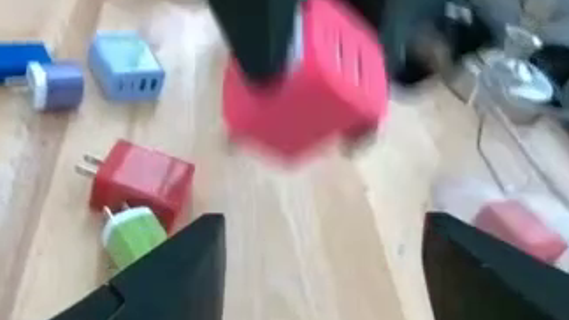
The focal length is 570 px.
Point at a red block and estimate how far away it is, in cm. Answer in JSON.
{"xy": [287, 116], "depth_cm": 16.0}
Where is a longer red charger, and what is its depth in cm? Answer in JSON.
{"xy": [143, 178], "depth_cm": 35.6}
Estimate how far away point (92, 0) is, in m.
0.564
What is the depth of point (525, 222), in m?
0.432
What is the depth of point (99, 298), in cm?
7.0
